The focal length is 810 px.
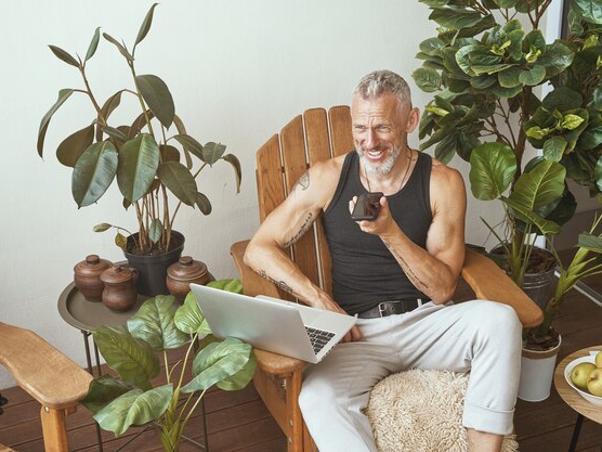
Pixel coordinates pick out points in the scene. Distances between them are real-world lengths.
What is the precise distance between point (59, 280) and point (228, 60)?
1.02 meters

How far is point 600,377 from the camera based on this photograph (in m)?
2.26

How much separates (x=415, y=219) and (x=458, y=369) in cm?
50

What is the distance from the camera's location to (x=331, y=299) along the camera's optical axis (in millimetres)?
2591

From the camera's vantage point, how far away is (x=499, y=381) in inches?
88.4

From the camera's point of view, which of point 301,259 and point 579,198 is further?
point 579,198

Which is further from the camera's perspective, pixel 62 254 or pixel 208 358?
pixel 62 254

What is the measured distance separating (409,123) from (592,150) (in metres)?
0.76

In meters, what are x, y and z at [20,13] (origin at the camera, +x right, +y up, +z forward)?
(-0.92, 0.69, 2.64)

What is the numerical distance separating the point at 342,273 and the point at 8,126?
4.05ft

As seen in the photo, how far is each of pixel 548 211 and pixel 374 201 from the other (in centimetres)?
96

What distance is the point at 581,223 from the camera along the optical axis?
377 centimetres

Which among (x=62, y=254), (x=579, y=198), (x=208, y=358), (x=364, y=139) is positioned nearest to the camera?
(x=208, y=358)

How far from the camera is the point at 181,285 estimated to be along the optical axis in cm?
255

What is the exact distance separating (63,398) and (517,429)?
1617mm

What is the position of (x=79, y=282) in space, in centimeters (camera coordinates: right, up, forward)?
(-71, -18, 258)

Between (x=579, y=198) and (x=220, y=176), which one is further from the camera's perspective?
(x=579, y=198)

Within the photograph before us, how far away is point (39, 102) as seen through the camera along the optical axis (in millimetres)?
2750

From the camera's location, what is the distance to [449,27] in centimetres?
285

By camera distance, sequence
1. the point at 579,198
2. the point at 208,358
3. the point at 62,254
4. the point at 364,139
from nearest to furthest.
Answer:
the point at 208,358, the point at 364,139, the point at 62,254, the point at 579,198

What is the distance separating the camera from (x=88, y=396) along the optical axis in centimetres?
196

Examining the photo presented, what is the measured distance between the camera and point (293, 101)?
10.2 ft

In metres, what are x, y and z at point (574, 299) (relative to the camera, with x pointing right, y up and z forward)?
(1.23, -0.33, 3.62)
